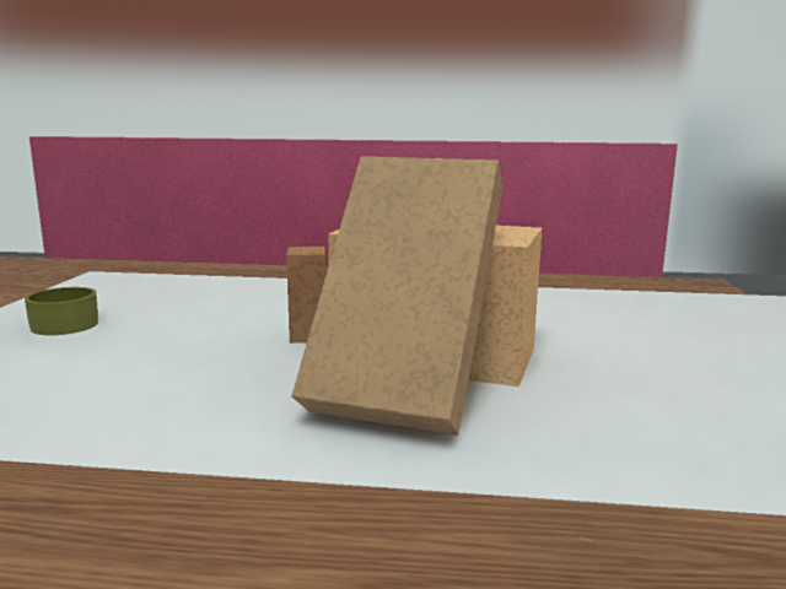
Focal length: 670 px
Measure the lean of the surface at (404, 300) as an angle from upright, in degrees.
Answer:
41
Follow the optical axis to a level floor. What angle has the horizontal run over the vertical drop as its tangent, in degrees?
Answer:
75
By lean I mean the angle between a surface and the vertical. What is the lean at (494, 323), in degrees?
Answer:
0
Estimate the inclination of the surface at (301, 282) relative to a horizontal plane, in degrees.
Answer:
90
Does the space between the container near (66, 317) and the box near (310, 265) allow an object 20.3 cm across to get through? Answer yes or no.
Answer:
no
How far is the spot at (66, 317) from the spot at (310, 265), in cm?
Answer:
17.2
